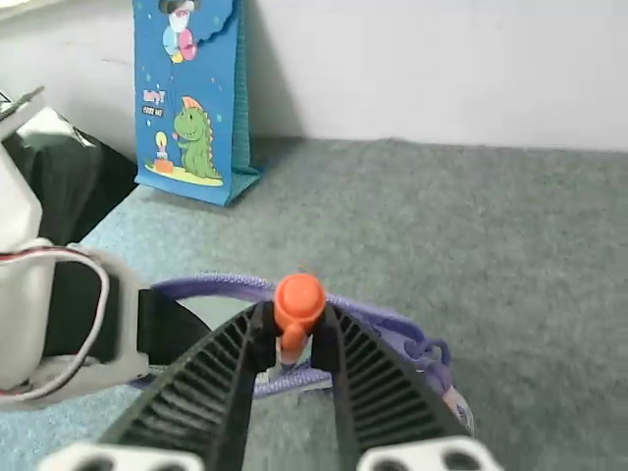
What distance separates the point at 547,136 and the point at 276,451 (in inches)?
14.83

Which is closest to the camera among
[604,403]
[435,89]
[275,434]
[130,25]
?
[604,403]

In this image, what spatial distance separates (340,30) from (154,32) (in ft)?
0.78

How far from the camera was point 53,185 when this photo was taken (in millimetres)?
692

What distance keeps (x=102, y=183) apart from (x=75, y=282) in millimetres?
648

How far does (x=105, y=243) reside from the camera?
0.55m

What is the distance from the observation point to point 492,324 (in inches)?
12.84

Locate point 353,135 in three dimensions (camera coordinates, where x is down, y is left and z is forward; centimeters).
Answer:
(-13.4, -4.0, 59.0)

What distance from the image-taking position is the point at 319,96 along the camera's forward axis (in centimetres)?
57.0

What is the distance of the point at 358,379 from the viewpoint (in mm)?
96

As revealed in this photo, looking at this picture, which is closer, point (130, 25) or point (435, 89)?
point (435, 89)

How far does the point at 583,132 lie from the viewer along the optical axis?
42.6 cm

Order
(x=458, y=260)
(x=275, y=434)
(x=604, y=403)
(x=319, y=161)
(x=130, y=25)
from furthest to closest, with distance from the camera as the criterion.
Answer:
(x=130, y=25) → (x=319, y=161) → (x=458, y=260) → (x=275, y=434) → (x=604, y=403)

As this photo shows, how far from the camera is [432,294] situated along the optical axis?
14.08 inches

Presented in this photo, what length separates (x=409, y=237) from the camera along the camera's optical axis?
1.325 ft

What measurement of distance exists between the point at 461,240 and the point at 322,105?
0.29m

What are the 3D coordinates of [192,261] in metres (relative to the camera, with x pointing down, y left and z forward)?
(0.027, 0.141, 0.475)

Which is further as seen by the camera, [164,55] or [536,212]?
[164,55]

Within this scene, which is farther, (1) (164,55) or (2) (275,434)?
(1) (164,55)

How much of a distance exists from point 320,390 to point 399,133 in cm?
33.8

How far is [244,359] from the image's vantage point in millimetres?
102

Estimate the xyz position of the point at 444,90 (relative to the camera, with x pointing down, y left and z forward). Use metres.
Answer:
(-0.156, -0.129, 0.475)

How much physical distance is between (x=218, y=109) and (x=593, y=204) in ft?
1.31
